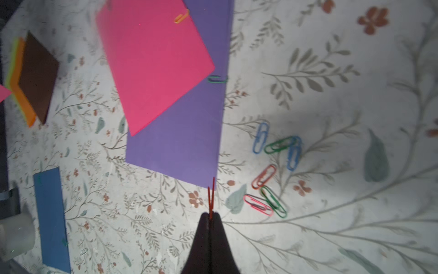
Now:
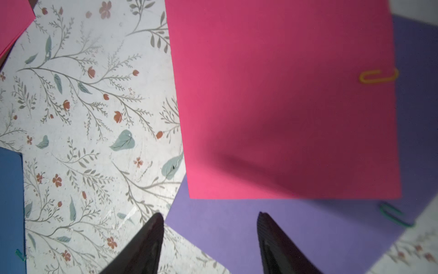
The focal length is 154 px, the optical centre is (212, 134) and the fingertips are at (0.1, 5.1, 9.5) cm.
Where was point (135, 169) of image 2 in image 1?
[107, 138]
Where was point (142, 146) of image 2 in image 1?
[108, 121]
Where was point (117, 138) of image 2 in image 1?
[97, 125]
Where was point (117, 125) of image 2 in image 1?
[96, 117]
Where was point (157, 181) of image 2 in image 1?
[118, 138]
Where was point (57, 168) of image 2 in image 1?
[75, 164]
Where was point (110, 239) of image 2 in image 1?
[105, 195]
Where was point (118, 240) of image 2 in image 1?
[109, 192]
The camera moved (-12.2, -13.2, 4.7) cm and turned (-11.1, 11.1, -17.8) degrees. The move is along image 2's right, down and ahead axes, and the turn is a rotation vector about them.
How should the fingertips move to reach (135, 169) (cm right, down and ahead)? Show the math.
In image 1: (107, 138)
Lens distortion: small
Corrected for the turn = (107, 138) rotated by (11.1, -11.1, 17.8) degrees = (61, 61)
Disparity in y = 61 − 169 = -108 px
Pixels from centre = 61 − 134 = -73 px
Depth = (focal length × move down − pixels from centre × move ahead) / disparity = (154 × (-13.2) − (-73) × 4.7) / (-108) = (-2032.8 − (-343.1)) / (-108) = -1689.7 / (-108) = 15.6 cm
Right of the camera ≈ -7.8 cm
Down from the camera ≈ 3.3 cm
From the fingertips = (right, down, depth) − fingertips = (-7.8, 3.3, 15.6) − (0.1, 5.1, 9.5) = (-7.9, -1.8, 6.1) cm
Between the fingers? no
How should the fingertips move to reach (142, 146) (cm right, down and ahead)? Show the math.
In image 1: (108, 121)
Lens distortion: small
Corrected for the turn = (108, 121) rotated by (11.1, -11.1, 17.8) degrees = (66, 40)
Disparity in y = 40 − 146 = -106 px
Pixels from centre = 40 − 134 = -94 px
Depth = (focal length × move down − pixels from centre × move ahead) / disparity = (154 × (-13.2) − (-94) × 4.7) / (-106) = (-2032.8 − (-441.8)) / (-106) = -1591 / (-106) = 15.0 cm
Right of the camera = (x − centre x) × depth / focal length = (142 − 212) × 15.0 / 154 = -6.8 cm
Down from the camera = (y − centre y) × depth / focal length = (146 − 134) × 15.0 / 154 = 1.2 cm
From the fingertips = (right, down, depth) − fingertips = (-6.8, 1.2, 15.0) − (0.1, 5.1, 9.5) = (-6.9, -3.9, 5.5) cm
Between the fingers? no
